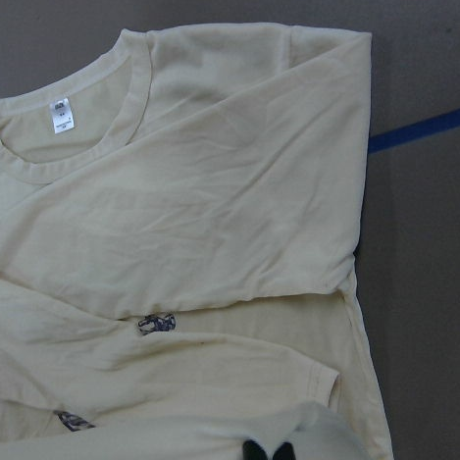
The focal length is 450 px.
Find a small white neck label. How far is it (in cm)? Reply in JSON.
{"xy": [61, 107], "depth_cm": 37.9}
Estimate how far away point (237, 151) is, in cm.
32.4
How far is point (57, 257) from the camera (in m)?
0.389
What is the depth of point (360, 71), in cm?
28.5
